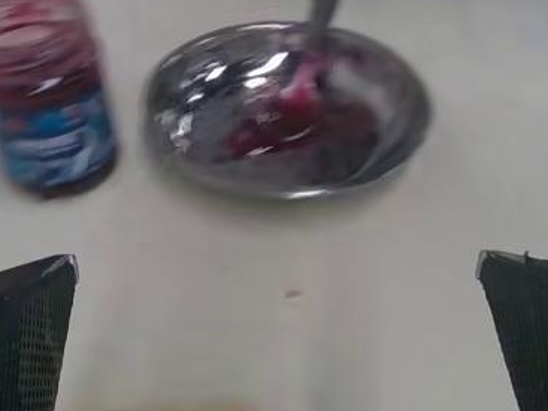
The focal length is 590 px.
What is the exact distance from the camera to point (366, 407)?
0.201m

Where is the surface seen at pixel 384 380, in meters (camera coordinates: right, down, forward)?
(0.038, 0.061, 0.208)

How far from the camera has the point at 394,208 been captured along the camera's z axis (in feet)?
0.873

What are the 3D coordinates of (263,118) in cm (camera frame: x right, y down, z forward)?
(-0.6, -4.3, 30.0)

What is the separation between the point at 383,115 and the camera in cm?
29.9

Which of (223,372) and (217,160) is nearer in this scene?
(223,372)

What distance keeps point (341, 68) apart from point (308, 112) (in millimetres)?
31

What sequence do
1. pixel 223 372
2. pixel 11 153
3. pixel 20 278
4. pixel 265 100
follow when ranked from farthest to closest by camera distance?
pixel 265 100
pixel 11 153
pixel 223 372
pixel 20 278

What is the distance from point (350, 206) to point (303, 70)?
0.088 metres

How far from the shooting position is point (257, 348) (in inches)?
8.47

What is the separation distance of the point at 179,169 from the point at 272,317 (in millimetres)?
93

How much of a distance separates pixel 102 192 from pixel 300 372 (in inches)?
4.90

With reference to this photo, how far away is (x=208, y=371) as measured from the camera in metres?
0.208

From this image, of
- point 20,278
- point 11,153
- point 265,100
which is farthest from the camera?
point 265,100

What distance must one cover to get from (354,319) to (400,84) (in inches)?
4.99

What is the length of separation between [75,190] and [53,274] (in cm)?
18.9

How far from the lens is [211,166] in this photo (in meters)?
0.268

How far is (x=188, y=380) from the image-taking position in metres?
0.205

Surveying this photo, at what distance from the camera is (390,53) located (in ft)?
0.985

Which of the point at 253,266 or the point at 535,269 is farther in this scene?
the point at 253,266

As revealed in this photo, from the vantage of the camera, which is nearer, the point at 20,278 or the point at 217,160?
the point at 20,278

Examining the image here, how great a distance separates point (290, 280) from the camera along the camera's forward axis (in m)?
0.237

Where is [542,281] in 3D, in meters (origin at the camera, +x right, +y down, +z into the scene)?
(0.037, 0.011, 0.085)
